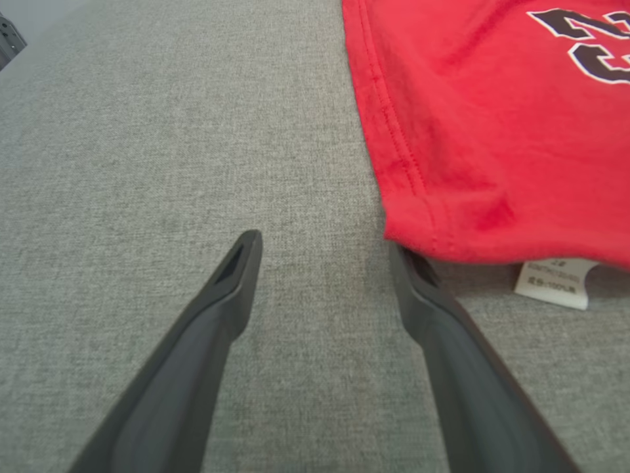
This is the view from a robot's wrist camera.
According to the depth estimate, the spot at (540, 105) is 15 cm from the camera.
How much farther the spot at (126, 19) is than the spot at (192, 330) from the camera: 17 cm.
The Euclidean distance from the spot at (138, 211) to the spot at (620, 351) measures 19 cm.
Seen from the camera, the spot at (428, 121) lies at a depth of 14 cm.
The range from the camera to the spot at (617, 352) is 10 cm.
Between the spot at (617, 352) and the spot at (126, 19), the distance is 36 cm.
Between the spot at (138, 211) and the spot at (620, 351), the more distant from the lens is the spot at (138, 211).
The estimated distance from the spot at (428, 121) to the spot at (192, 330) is 12 cm.
